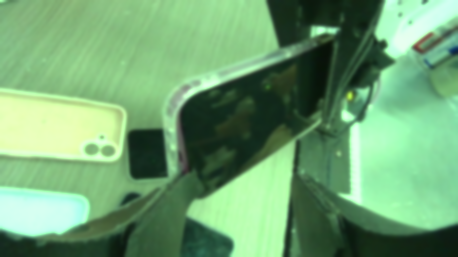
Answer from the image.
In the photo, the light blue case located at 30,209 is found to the left of the gripper.
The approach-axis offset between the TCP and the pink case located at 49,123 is 5 inches.
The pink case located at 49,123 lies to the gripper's left.
